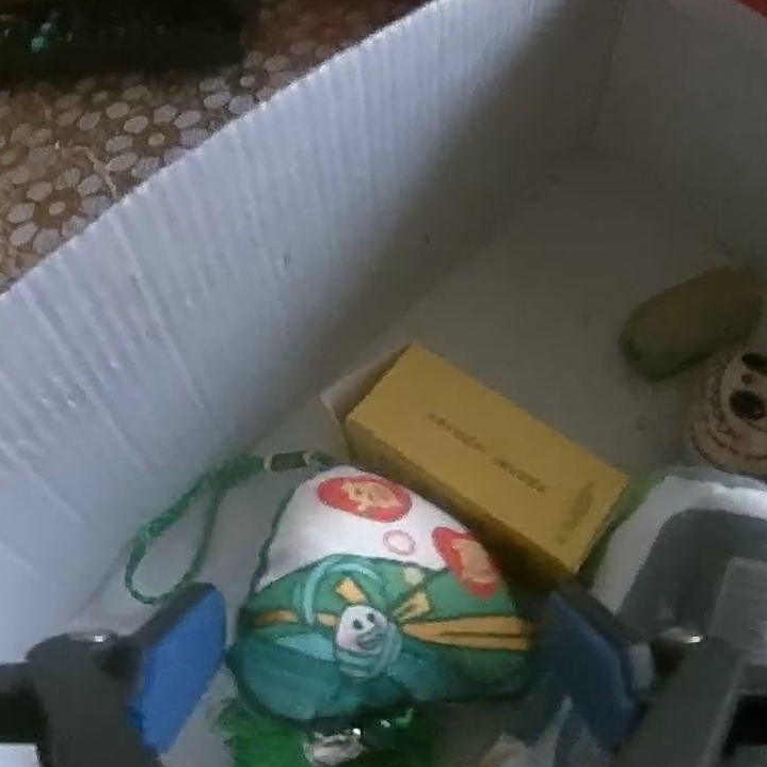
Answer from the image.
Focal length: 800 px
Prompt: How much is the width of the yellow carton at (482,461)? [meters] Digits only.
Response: 0.033

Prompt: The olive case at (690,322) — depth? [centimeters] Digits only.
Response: 23.8

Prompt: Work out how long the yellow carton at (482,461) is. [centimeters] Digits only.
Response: 7.2

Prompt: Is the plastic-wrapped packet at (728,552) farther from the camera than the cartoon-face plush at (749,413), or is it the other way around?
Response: cartoon-face plush

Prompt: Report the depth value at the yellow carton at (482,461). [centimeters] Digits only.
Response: 19.8

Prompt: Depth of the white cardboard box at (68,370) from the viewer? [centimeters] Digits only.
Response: 15.2

